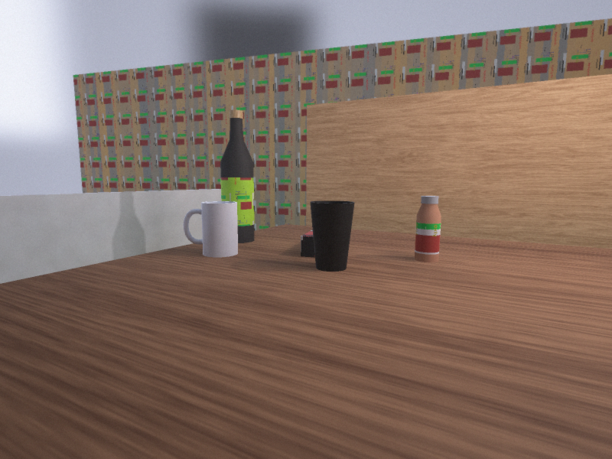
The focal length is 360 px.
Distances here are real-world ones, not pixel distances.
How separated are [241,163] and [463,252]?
0.51m

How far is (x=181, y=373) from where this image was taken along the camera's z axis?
0.27m

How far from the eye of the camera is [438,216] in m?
0.63

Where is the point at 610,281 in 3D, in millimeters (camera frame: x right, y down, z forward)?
(451, 78, 528)

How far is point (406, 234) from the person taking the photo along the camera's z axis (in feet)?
3.19

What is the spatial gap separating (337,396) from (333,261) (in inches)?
13.10

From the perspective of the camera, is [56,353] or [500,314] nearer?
[56,353]

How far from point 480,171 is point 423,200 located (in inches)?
20.00

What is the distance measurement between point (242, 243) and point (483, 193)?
2.347ft

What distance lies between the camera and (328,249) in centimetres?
56.6

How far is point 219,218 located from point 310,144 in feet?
2.31

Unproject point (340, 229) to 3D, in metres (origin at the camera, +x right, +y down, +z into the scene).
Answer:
(0.055, 0.001, 0.560)

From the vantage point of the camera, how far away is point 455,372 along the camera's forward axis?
275mm

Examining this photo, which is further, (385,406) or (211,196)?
(211,196)

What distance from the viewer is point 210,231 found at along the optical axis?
667 millimetres

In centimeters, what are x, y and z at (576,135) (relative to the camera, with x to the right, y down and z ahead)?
(70.2, -24.5, 92.3)

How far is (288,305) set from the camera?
419mm

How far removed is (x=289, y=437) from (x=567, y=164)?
3.463ft

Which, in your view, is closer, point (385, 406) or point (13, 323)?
point (385, 406)

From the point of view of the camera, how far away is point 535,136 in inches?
37.97

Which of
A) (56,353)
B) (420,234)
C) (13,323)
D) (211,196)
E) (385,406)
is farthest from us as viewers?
(211,196)

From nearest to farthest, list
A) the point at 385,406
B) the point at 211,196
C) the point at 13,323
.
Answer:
the point at 385,406, the point at 13,323, the point at 211,196

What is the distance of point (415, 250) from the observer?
659mm
